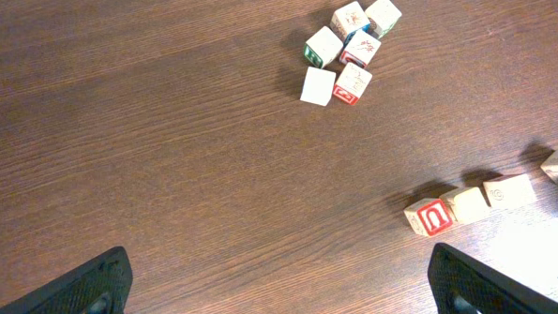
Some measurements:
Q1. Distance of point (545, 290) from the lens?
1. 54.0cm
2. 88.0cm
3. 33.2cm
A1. 3. 33.2cm

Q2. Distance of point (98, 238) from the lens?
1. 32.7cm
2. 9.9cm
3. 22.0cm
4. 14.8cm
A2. 1. 32.7cm

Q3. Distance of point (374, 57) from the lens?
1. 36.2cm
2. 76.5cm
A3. 1. 36.2cm

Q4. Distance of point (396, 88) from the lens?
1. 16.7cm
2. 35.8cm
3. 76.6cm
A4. 2. 35.8cm

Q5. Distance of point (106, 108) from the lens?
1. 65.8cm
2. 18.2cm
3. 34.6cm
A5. 3. 34.6cm

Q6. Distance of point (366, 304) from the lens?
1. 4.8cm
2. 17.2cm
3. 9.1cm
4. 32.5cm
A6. 4. 32.5cm

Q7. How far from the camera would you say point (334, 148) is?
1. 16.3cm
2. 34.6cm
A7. 2. 34.6cm

